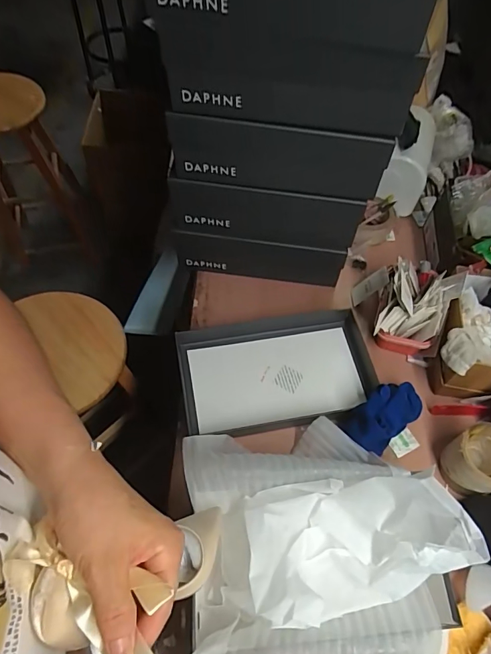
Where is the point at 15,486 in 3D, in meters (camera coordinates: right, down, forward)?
(-0.154, 0.108, 0.286)

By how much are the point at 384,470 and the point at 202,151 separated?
1.619ft

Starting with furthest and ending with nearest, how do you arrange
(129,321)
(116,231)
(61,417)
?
(116,231) → (129,321) → (61,417)

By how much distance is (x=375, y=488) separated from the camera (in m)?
0.478

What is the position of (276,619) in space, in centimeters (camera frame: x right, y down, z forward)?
(3.0, 29.0, 39.1)

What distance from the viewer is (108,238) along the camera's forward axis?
1536 mm

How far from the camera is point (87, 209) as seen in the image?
59.84 inches

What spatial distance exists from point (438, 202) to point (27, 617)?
2.886ft

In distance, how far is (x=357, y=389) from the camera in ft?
2.224

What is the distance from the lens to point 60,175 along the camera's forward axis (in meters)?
1.496

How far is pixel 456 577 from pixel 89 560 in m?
0.510

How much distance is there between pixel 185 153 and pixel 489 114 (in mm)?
703

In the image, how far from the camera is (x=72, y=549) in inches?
9.83

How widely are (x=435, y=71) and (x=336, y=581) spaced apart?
1.025 metres

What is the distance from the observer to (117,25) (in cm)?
191.3

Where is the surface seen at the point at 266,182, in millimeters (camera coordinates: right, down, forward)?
(33, -209, 649)

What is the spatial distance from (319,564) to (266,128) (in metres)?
0.543

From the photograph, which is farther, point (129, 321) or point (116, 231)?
point (116, 231)

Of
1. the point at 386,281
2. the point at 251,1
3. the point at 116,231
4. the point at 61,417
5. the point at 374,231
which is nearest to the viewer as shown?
the point at 61,417

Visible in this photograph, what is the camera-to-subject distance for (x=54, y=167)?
4.752 feet

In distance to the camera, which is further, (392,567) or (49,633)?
(392,567)

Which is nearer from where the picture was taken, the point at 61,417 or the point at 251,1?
the point at 61,417

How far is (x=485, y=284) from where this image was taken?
2.341 ft
